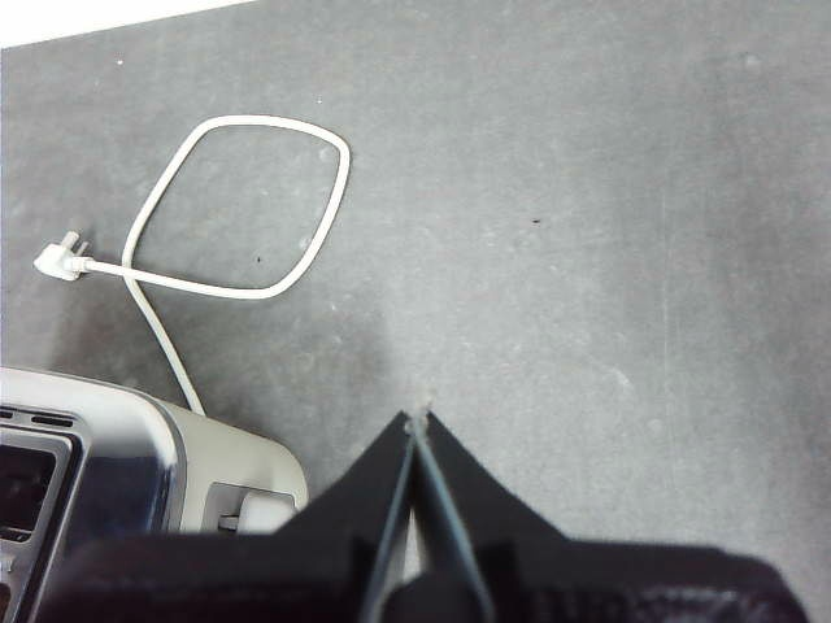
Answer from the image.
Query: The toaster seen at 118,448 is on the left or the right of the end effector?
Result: Left.
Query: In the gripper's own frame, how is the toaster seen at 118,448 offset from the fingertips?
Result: Left 0.128 m, down 0.070 m and forward 0.093 m.
